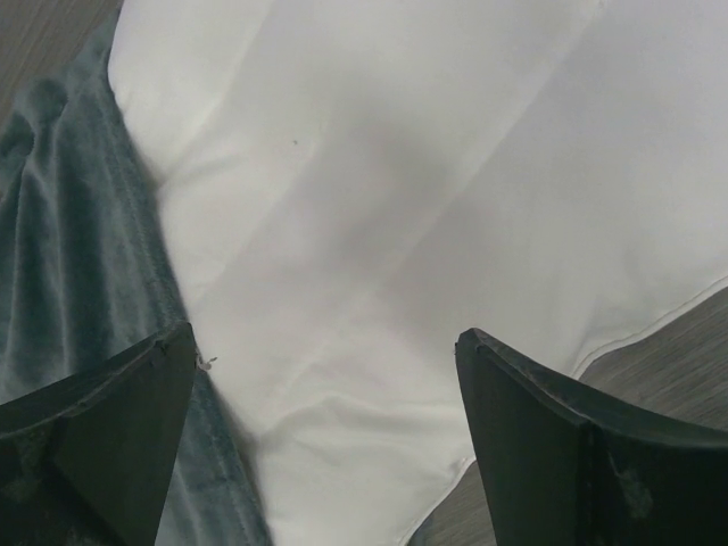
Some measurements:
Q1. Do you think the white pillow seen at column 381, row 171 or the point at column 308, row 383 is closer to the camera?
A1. the white pillow seen at column 381, row 171

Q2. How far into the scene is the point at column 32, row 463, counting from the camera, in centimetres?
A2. Close to 6.6cm.

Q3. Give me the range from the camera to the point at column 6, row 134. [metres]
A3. It's roughly 0.320m from the lens.

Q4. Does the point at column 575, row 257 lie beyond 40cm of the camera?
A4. no

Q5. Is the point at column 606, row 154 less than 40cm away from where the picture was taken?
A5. yes

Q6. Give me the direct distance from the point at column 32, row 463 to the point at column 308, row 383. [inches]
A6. About 7.6in, straight-line.

